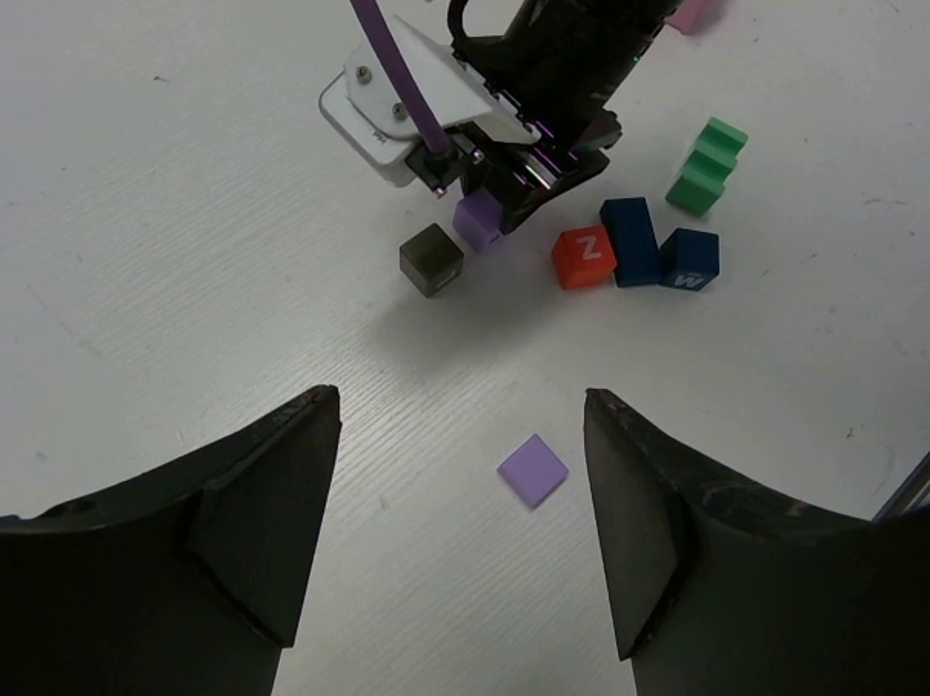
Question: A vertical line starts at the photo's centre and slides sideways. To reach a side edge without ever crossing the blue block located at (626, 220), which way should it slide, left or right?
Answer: left

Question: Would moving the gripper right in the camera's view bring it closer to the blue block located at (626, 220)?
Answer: yes

